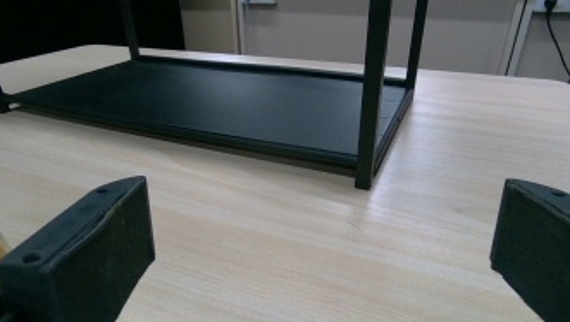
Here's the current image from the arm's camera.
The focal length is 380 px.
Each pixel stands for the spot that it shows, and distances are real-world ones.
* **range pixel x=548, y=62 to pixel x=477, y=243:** 143.4 cm
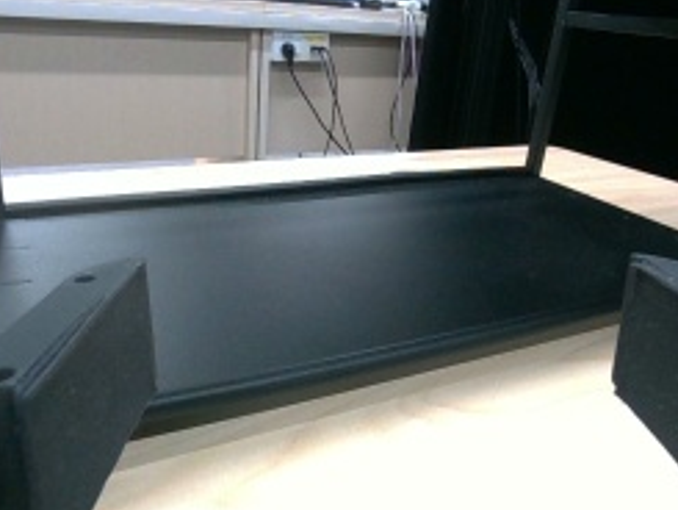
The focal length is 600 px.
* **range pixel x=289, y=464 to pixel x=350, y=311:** 10.2 cm
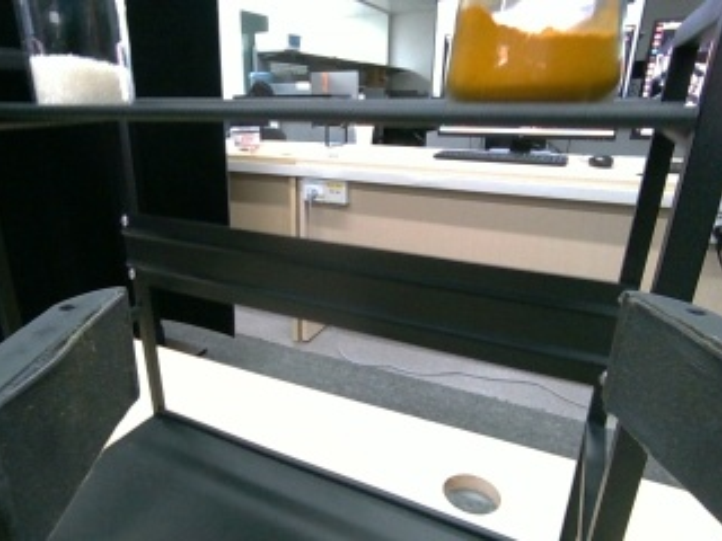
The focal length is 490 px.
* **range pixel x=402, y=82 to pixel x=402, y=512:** 626.0 cm
